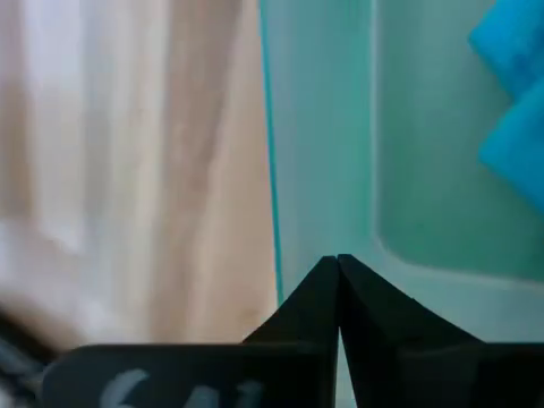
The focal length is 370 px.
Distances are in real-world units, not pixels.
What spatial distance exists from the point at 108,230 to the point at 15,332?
17.2cm

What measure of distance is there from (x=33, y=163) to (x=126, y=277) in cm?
9.2

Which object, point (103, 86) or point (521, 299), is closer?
point (521, 299)

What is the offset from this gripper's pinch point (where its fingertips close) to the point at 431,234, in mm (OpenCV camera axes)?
(41, -9, 24)

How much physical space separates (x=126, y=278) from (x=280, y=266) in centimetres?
11.0

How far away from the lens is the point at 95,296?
251mm

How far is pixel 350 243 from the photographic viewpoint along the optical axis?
15.0 centimetres

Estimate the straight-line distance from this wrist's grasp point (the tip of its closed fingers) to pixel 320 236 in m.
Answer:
0.049

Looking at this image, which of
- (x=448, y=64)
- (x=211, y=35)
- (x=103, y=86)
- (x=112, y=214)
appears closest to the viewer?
(x=448, y=64)

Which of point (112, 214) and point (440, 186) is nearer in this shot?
point (440, 186)

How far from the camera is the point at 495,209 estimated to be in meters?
0.119

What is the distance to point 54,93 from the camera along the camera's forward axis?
0.211 m

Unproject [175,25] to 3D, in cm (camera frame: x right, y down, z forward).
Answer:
(-4.1, -7.7, 16.1)

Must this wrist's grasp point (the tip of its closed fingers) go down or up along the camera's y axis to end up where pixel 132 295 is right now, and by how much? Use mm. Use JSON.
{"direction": "down", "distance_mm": 36}

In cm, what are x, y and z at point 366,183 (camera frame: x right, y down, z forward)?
(3.7, -0.8, 13.9)

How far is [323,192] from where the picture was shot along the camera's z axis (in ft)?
0.492

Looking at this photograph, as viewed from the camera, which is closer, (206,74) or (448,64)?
(448,64)

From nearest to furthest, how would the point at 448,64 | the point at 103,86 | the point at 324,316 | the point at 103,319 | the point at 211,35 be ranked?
the point at 324,316
the point at 448,64
the point at 211,35
the point at 103,86
the point at 103,319

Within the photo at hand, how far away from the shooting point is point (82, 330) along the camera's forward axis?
27.2cm

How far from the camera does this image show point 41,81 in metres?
0.213

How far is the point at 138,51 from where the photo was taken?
0.175 m

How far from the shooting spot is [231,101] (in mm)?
158

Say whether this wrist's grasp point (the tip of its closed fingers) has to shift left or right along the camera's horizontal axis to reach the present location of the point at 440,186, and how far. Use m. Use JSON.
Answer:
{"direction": "right", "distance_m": 0.041}

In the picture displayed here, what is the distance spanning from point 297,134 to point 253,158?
2.4cm

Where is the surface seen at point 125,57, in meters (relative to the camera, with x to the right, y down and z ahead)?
(-0.069, -0.070, 0.180)

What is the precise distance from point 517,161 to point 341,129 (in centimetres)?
6.0
